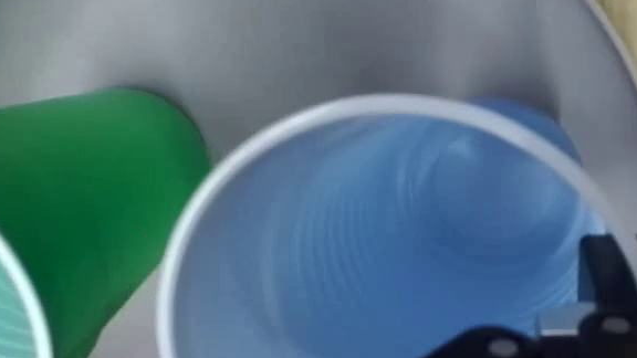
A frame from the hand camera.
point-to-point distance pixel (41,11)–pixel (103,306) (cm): 12.1
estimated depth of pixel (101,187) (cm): 22.9
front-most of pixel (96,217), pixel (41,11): pixel (96,217)
